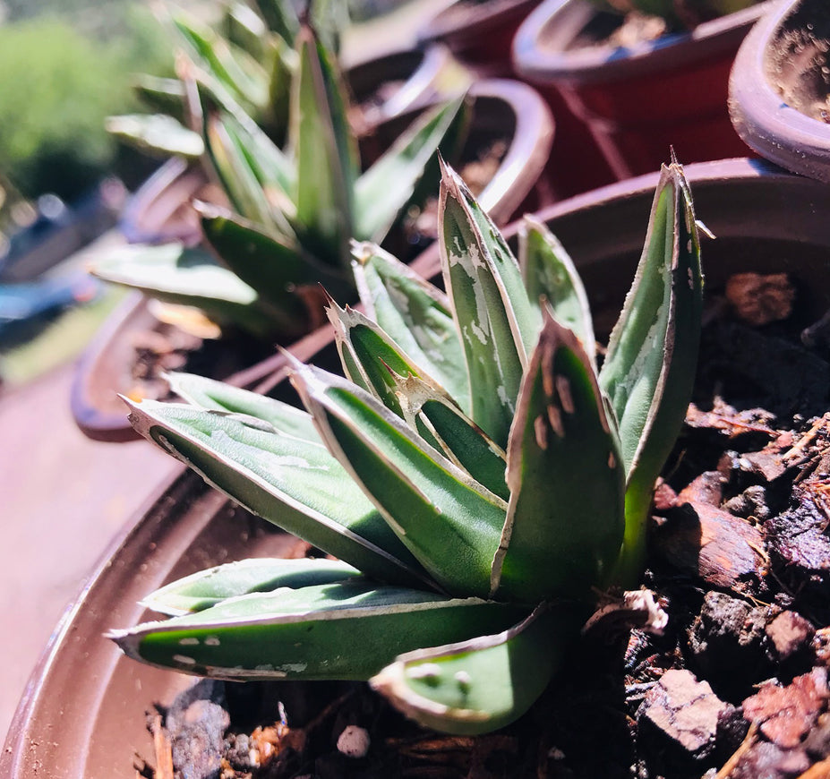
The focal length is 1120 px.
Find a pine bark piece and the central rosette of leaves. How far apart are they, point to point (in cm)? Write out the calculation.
Pine bark piece: pixel (713, 547), depth ≈ 21.3 cm
Central rosette of leaves: pixel (444, 472), depth ≈ 19.1 cm
Difference in the image plane ≈ 5.4 cm
Depth difference = 21.3 - 19.1 = 2.2 cm
Distance = √(difference in the image plane² + depth difference²) = √(5.4² + 2.2²) = 5.8 cm
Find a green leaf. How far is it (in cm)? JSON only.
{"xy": [657, 352], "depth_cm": 20.6}
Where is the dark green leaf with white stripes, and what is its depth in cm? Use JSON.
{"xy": [311, 633], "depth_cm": 19.1}
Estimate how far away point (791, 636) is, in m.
0.194
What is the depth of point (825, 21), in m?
0.262
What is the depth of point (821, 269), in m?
0.242
